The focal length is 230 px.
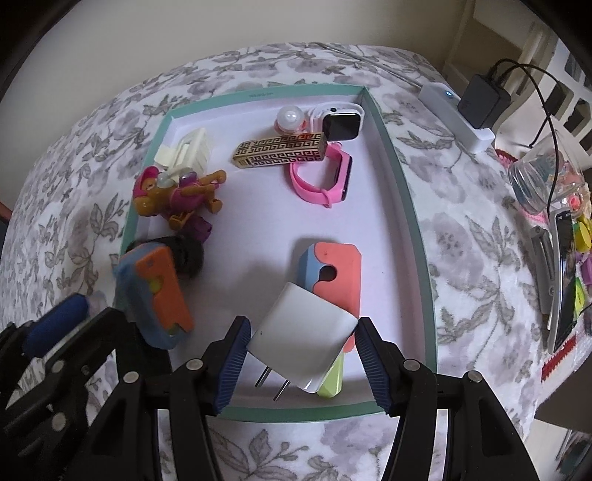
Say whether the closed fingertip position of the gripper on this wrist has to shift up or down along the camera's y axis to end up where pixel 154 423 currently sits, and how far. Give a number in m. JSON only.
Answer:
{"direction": "down", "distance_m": 0.022}

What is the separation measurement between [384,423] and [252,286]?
14.7 cm

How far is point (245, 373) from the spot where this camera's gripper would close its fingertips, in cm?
6.2

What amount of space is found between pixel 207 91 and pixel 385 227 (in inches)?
11.98

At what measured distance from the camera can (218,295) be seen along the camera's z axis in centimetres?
16.1

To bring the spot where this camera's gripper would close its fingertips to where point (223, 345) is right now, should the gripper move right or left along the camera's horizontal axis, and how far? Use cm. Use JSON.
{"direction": "left", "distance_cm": 3.4}

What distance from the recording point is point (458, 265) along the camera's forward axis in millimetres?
163

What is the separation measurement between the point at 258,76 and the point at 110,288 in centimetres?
32.9

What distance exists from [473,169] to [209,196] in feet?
0.918

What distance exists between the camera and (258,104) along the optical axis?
0.209 meters

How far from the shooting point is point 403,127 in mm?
207

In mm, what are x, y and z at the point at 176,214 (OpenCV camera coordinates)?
(-97, -37, 157)

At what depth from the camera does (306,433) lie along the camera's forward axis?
13.2 centimetres

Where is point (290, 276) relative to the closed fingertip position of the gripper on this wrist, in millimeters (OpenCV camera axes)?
(-8, -25, 34)

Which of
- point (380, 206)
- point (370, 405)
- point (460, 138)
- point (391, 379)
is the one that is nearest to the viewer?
point (391, 379)

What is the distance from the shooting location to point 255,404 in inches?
5.31

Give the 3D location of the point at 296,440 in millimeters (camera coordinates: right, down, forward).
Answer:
(-2, 134, 130)

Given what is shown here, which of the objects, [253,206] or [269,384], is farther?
[253,206]

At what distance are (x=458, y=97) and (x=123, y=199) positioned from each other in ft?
1.477

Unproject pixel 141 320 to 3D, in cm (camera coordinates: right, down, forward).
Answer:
(-9.8, 3.7, 11.3)

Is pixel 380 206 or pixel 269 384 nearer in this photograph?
pixel 269 384

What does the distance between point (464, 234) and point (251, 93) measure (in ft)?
0.853

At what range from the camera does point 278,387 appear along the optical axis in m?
0.142

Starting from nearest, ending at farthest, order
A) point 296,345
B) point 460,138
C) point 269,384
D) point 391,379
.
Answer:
point 391,379 → point 296,345 → point 269,384 → point 460,138

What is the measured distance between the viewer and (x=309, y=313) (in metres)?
0.105

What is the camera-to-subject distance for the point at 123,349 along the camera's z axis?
0.371 feet

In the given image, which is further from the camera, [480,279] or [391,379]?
[480,279]
